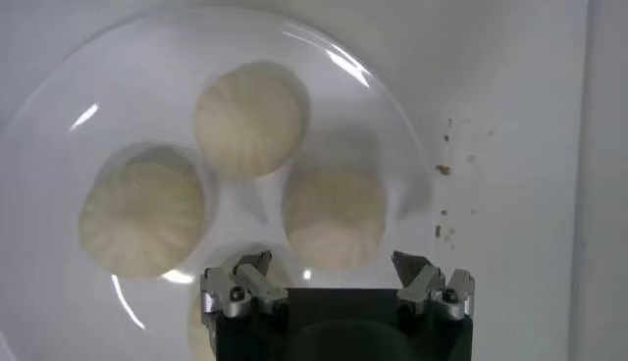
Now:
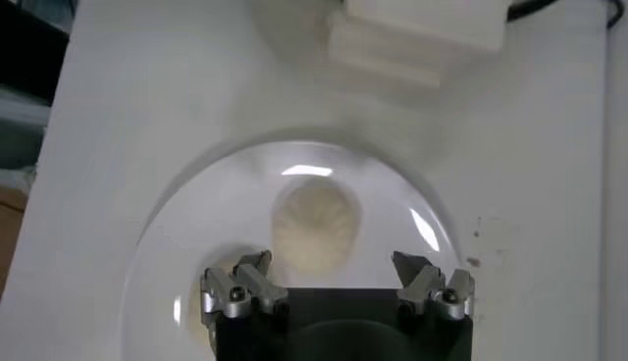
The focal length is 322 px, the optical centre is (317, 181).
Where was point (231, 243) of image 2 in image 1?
[131, 134]
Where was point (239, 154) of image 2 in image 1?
[142, 23]
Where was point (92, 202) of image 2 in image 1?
out of view
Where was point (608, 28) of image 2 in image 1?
out of view
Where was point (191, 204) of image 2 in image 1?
[77, 82]
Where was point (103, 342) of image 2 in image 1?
out of view
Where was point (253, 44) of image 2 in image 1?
out of view
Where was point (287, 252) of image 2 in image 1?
[203, 148]
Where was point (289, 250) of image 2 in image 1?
[206, 146]
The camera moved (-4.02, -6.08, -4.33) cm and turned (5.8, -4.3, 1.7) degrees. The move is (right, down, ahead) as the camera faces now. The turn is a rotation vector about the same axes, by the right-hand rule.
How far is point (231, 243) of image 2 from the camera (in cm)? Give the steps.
In image 1: (131, 134)
Lens distortion: small
With the camera's turn undone = (131, 134) rotated by (-5.8, 4.3, -1.7) degrees = (163, 173)
Disparity in y = 173 - 243 = -70 px
Pixels from centre = 173 - 181 = -8 px
Depth = (focal length × move down - pixels from centre × move ahead) / disparity = (322 × (-6.08) - (-8) × (-4.33)) / (-70) = (-1957.76 - 34.64) / (-70) = -1992.4 / (-70) = 28.5 cm
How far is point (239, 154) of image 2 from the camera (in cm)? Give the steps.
In image 1: (142, 23)
Lens distortion: small
With the camera's turn undone = (142, 23) rotated by (-5.8, 4.3, -1.7) degrees = (175, 71)
Disparity in y = 71 - 154 = -83 px
Pixels from centre = 71 - 181 = -110 px
Depth = (focal length × move down - pixels from centre × move ahead) / disparity = (322 × (-6.08) - (-110) × (-4.33)) / (-83) = (-1957.76 - 476.3) / (-83) = -2434.06 / (-83) = 29.3 cm
